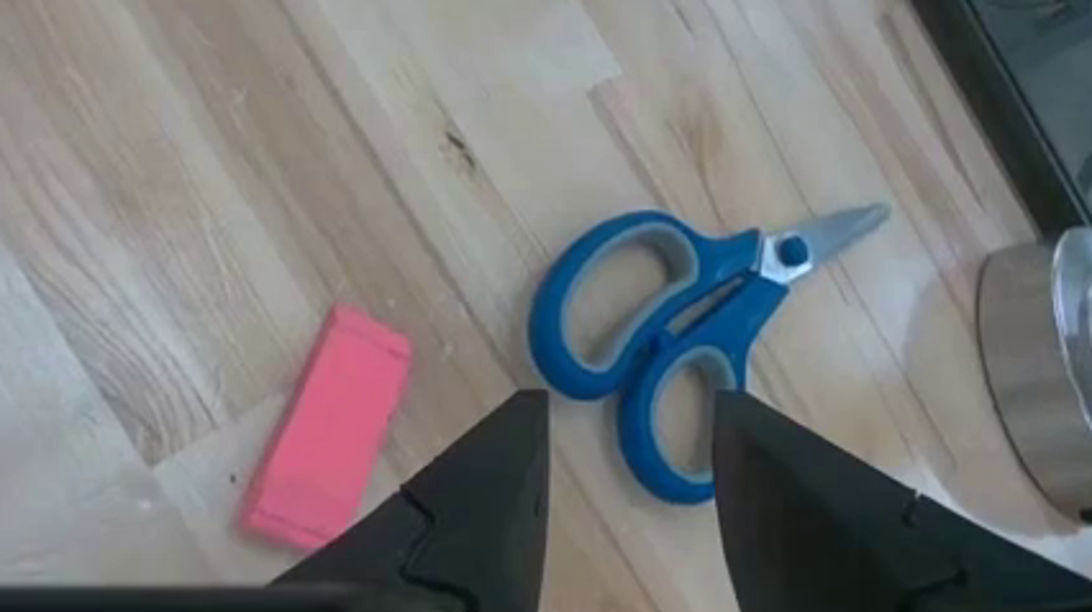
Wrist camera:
The real width of the small pink eraser at (x=308, y=485) is roughly 0.8 inches.
The distance from the camera to the small pink eraser at (x=308, y=485) is 6.3 inches.
Measured along its longest side, the small pink eraser at (x=308, y=485) is about 1.9 inches.
The distance between the lens and the scissors at (x=747, y=262) is 10.0 inches.
